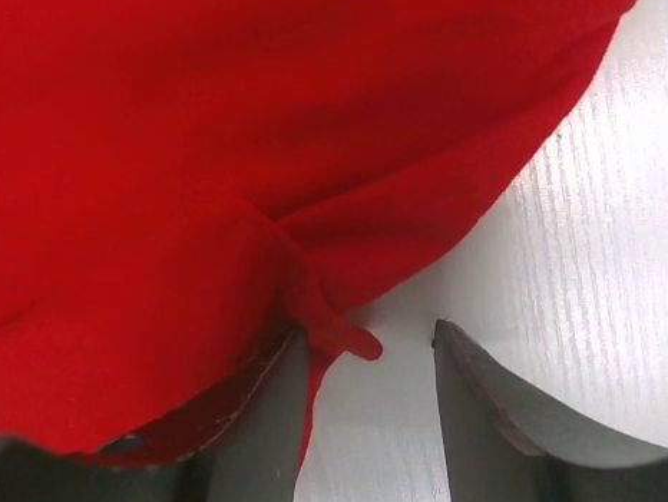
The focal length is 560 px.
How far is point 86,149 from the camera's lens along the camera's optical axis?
14.8cm

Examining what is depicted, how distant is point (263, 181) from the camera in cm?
14.2

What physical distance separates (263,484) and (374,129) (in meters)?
0.086

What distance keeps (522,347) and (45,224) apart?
0.429 feet

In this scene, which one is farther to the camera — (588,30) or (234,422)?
(588,30)

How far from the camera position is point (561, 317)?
0.143 m

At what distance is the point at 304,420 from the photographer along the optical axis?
134 mm

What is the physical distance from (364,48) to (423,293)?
6.3 centimetres

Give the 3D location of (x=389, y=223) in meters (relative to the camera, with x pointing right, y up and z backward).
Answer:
(0.014, 0.007, -0.140)

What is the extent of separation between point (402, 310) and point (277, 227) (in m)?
0.040

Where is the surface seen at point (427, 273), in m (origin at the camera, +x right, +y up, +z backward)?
(0.025, -0.006, -0.147)

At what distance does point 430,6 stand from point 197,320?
9.7 cm

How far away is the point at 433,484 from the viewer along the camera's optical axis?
15.8cm

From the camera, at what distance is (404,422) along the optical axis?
0.156 m

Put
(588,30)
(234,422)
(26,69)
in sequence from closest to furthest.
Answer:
1. (234,422)
2. (588,30)
3. (26,69)

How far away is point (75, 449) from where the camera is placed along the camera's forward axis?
0.531 feet

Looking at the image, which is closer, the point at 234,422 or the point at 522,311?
the point at 234,422

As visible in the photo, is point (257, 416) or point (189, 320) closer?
point (257, 416)

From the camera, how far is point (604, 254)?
0.452 feet

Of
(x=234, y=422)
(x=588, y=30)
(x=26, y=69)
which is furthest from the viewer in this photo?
(x=26, y=69)

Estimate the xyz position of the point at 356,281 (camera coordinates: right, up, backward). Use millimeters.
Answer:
(6, -8, -144)

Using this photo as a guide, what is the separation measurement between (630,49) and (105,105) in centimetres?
12.8

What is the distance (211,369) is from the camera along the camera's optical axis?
0.502 feet
